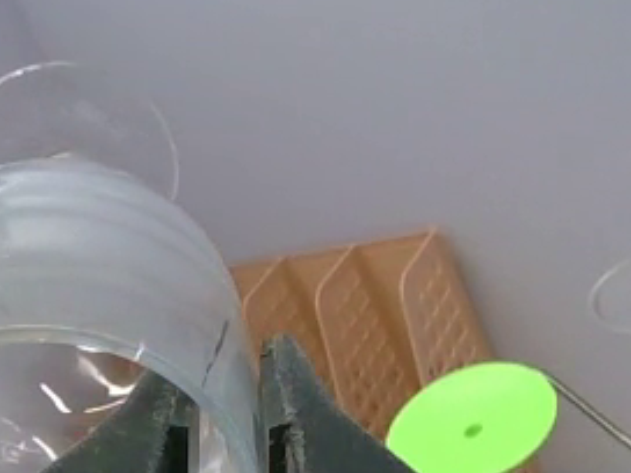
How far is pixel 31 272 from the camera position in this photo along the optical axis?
0.13 metres

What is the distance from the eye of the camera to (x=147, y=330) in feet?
0.42

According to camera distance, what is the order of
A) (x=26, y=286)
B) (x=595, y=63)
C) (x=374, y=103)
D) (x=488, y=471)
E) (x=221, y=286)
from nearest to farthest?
(x=26, y=286)
(x=221, y=286)
(x=488, y=471)
(x=595, y=63)
(x=374, y=103)

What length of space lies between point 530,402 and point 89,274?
0.30 m

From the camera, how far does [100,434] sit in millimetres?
99

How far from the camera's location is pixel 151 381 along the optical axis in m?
0.12

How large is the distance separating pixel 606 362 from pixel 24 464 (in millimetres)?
681

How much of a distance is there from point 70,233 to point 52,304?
0.01 m

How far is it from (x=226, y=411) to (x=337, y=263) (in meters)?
0.67

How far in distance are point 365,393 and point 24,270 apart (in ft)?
2.26

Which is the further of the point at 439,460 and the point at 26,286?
the point at 439,460

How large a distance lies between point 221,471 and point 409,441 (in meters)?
0.28

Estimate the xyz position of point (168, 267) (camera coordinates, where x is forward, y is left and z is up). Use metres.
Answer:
(0.141, 0.023, -0.005)

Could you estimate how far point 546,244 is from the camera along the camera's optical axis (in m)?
0.74

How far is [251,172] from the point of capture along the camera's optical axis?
84.0cm

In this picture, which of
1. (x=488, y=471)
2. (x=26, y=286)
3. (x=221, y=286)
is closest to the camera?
(x=26, y=286)

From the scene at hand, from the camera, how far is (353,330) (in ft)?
2.63

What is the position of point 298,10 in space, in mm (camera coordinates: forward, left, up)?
(737, 15, 181)

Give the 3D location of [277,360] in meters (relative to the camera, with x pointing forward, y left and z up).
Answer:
(0.129, 0.006, -0.018)

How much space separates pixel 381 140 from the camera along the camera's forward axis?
761 mm

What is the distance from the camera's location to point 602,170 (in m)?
0.69

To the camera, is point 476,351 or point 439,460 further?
point 476,351

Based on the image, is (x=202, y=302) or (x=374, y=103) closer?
(x=202, y=302)
